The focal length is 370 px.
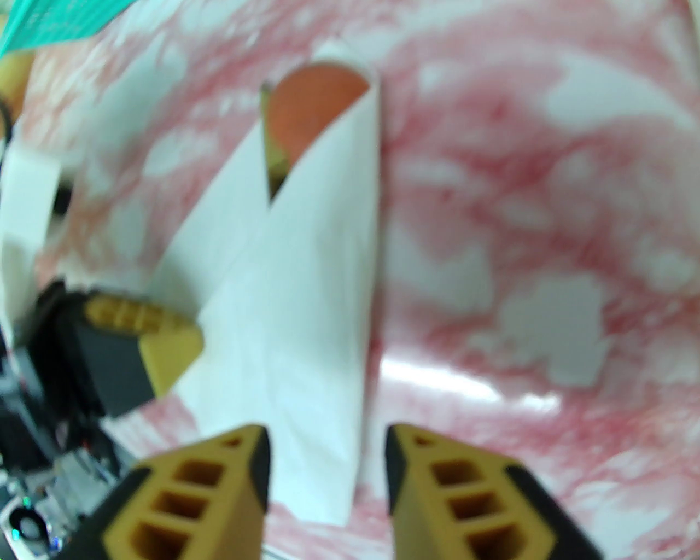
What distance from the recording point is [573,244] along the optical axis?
10.0 cm

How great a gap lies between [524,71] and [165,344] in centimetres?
18.9

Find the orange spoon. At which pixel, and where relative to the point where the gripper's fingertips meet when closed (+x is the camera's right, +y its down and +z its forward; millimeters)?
(314, 109), offset (-8, -108, 41)

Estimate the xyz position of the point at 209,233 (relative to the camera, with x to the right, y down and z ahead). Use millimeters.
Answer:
(-60, -15, 176)

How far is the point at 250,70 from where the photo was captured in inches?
6.02

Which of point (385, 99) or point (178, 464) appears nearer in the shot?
point (178, 464)

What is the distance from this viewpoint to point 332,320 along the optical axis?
14.4 centimetres

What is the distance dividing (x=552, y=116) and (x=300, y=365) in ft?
0.46

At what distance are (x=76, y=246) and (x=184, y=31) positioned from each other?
21.0cm

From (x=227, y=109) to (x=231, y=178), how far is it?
36 millimetres

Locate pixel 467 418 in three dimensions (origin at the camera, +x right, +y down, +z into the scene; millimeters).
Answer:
(54, 60, 125)

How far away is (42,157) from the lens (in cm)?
11.1

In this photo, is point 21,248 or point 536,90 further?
point 21,248

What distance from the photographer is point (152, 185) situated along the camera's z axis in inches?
7.76

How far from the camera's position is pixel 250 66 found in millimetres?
153

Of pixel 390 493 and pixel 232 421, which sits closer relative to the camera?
pixel 390 493

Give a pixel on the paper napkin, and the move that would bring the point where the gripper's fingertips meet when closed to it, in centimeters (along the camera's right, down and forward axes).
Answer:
(306, 273), offset (-1.1, -4.5, 5.6)

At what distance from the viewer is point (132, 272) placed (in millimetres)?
219

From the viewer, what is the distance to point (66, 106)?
0.27 meters
